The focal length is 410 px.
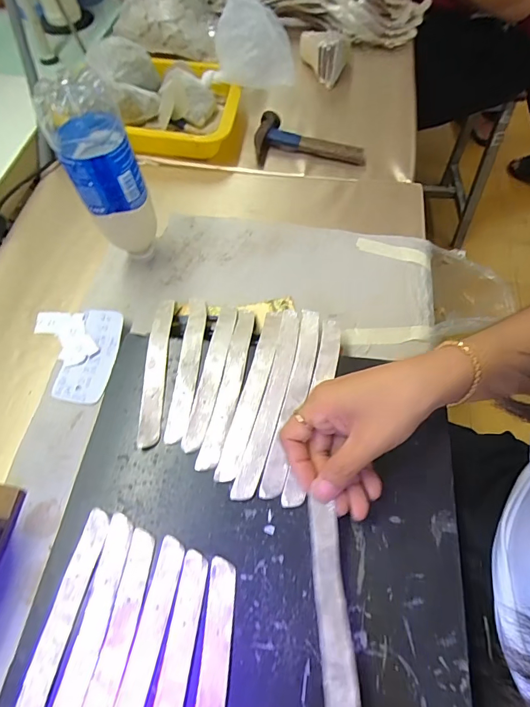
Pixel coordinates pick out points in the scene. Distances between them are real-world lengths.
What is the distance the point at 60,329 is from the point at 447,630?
44.1 centimetres

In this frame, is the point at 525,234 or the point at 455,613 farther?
the point at 525,234

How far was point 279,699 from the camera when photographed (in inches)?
10.57

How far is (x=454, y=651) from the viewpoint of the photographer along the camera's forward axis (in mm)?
280

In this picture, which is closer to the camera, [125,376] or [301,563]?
[301,563]

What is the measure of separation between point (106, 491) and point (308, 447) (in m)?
0.166

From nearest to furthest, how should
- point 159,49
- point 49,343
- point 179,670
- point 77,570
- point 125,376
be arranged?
point 179,670 → point 77,570 → point 125,376 → point 49,343 → point 159,49

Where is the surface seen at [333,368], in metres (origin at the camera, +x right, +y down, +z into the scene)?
(0.062, 0.013, 0.378)

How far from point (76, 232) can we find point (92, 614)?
0.426 m

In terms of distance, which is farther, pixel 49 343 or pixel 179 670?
pixel 49 343

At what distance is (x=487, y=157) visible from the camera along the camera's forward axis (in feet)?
3.988

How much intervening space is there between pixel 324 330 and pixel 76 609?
30.3 centimetres

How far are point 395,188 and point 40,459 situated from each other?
53.7 cm

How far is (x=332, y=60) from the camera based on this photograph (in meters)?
0.657

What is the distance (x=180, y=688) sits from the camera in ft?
0.879

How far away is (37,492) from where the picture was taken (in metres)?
0.372

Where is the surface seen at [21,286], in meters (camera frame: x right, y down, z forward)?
(-0.285, -0.079, 0.485)

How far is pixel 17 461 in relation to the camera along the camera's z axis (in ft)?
1.275

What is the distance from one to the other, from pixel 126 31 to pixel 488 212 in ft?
4.530

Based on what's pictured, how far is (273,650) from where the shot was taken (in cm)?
28.1

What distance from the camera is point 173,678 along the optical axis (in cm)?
27.2

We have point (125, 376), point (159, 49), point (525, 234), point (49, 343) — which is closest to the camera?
point (125, 376)

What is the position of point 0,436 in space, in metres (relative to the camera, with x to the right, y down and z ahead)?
(-0.257, 0.081, 0.403)
